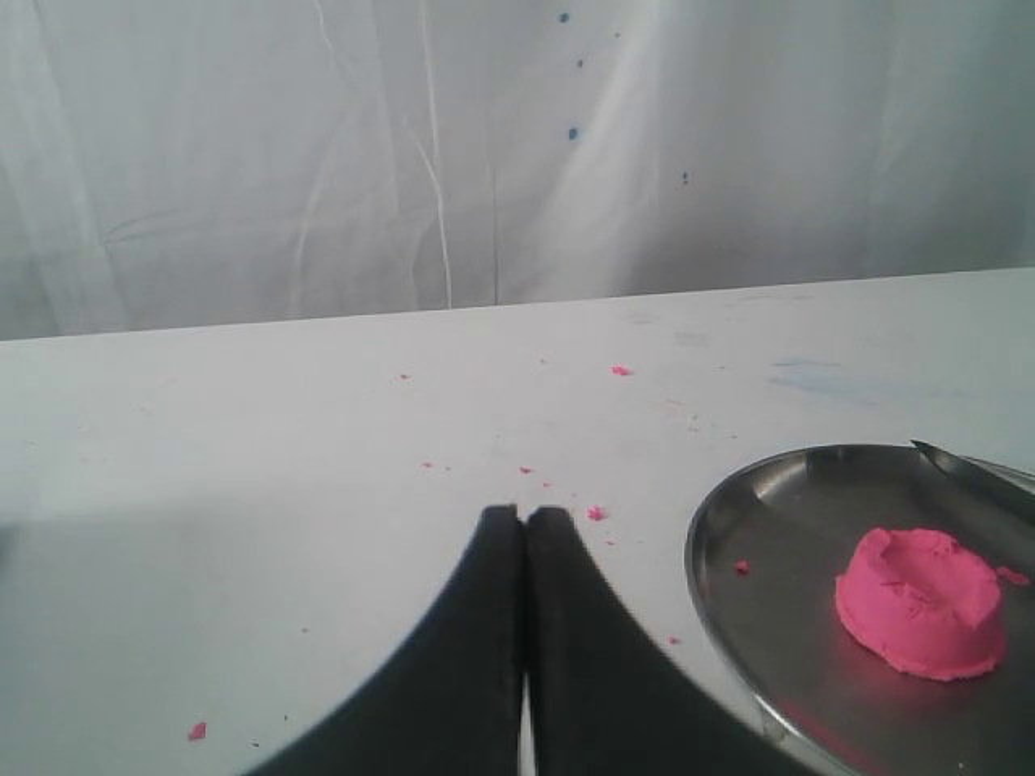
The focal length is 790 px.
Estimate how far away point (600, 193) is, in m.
0.84
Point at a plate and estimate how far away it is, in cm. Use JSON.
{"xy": [760, 552], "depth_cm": 43.3}
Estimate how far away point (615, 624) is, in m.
0.08
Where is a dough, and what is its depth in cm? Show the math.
Pixel: (920, 603)
Opposite edges: (919, 527), (919, 676)
Span in the image = 676 - 527 = 149 px
True span ≈ 7.2 cm
Depth = focal length × true span / span in the image = 790 × 7.2 / 149 = 38.2 cm
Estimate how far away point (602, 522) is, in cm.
45.9
